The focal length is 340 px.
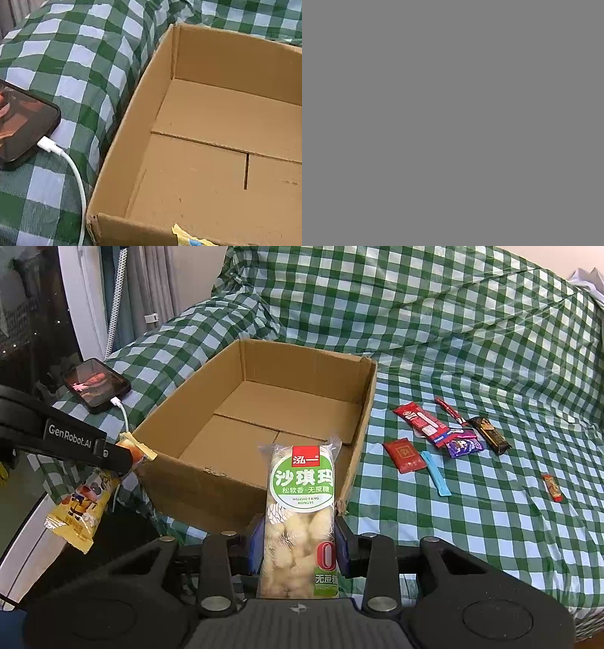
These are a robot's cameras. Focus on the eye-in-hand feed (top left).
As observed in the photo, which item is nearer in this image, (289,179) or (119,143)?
(119,143)

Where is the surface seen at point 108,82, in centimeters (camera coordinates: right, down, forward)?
(-4.9, -4.7, 39.0)

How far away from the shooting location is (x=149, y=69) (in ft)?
1.31

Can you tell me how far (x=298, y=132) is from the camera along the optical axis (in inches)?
18.40

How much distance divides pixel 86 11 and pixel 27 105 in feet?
0.67

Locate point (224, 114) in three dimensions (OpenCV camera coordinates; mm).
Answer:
(106, -13, 490)

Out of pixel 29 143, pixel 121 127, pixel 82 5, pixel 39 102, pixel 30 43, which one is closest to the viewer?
pixel 29 143

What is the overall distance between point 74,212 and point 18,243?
5.8 centimetres

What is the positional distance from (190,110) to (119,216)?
0.687ft

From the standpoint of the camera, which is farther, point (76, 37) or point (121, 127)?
point (76, 37)

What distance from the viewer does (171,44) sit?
1.631 ft

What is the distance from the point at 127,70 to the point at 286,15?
1.401 ft

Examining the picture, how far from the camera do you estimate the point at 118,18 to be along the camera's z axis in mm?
470

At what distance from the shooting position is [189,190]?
395 millimetres

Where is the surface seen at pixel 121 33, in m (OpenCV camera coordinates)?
(-0.042, -0.123, 0.460)

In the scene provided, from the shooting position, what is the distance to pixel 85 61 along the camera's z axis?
0.38 m

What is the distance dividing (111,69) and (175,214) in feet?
0.61

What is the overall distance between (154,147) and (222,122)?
0.355 ft

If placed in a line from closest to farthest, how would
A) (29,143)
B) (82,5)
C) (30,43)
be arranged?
(29,143)
(30,43)
(82,5)

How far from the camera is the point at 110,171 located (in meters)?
0.30

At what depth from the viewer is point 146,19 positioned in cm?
53.0

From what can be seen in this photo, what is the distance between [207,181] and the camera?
1.332 ft

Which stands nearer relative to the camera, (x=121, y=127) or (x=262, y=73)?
(x=121, y=127)
